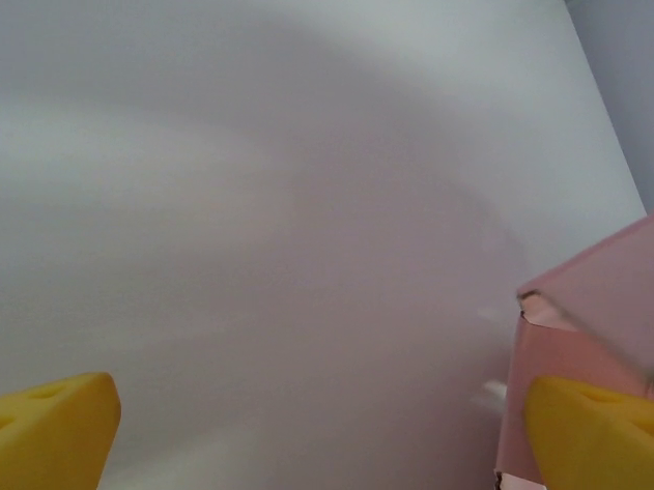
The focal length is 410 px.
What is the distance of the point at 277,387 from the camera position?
0.525ft

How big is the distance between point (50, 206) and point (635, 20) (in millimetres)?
824

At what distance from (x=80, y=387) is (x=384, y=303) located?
0.507 ft

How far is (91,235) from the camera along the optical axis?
13.2 centimetres

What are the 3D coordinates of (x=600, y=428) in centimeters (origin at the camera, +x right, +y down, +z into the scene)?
(4.8, 3.2, 7.2)

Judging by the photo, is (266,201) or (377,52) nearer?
(266,201)

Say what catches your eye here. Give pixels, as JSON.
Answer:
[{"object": "paper box", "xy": [585, 317]}]

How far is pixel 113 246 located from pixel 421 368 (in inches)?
6.33

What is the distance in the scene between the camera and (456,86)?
0.35 metres

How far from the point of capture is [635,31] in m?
0.63

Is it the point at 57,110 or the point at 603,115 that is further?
the point at 603,115

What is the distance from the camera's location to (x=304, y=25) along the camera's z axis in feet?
0.78

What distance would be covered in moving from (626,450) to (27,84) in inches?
7.24

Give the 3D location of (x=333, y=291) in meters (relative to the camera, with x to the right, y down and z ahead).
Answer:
(0.003, 0.022, 0.193)

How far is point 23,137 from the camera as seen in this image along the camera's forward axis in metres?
0.13

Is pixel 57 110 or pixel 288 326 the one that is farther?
pixel 288 326

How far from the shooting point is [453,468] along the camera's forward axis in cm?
21.0

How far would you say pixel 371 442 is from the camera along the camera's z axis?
18.2 cm
